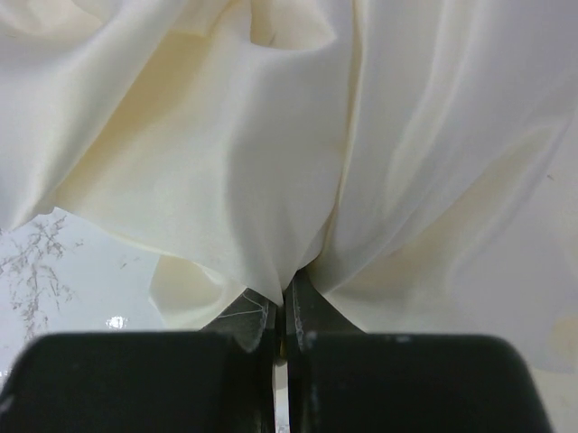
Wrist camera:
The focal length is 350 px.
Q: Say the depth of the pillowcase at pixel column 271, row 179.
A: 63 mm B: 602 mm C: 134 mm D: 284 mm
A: C
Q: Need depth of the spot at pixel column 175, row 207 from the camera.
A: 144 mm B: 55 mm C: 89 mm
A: A
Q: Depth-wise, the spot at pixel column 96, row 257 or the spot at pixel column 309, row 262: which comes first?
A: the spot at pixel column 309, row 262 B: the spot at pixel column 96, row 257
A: A
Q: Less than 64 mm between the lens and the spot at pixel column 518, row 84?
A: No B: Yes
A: A
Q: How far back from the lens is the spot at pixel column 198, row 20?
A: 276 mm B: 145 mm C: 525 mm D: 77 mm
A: B
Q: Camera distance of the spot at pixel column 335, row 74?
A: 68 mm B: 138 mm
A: B
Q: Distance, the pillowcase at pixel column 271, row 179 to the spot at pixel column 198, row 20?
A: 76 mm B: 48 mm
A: A
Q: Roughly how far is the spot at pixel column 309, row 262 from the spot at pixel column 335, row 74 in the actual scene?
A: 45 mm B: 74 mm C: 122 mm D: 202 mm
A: B
